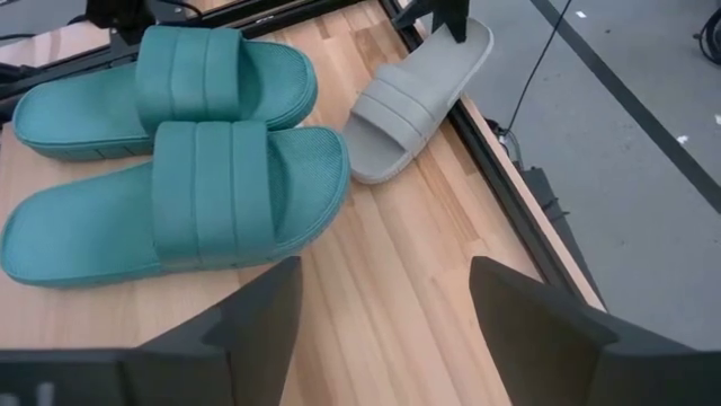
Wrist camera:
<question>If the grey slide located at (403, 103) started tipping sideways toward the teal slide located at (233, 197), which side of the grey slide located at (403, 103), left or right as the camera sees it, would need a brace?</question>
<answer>left</answer>
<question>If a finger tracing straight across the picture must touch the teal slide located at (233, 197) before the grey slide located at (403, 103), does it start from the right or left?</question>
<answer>left</answer>
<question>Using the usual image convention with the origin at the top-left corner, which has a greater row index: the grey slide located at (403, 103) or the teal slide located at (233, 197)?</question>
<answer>the teal slide</answer>
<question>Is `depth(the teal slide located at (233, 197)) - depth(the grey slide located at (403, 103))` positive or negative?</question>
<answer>negative</answer>
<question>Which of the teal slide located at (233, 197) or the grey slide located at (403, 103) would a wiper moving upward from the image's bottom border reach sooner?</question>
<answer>the teal slide</answer>
